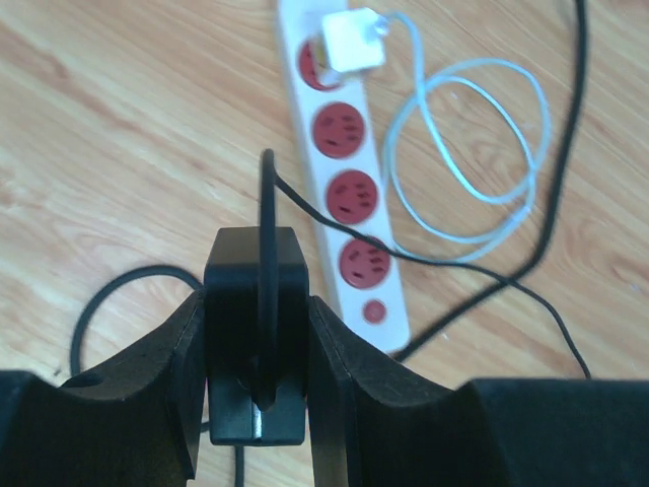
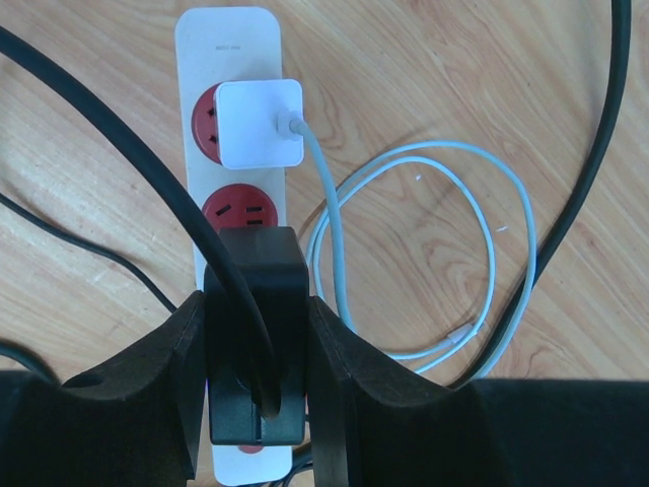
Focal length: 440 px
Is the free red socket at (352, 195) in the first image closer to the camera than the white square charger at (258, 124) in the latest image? Nope
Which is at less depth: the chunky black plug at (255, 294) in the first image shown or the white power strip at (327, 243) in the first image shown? chunky black plug
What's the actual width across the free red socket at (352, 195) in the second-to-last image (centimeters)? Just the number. 3.5
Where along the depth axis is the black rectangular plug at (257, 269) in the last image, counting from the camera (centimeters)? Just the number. 12.6
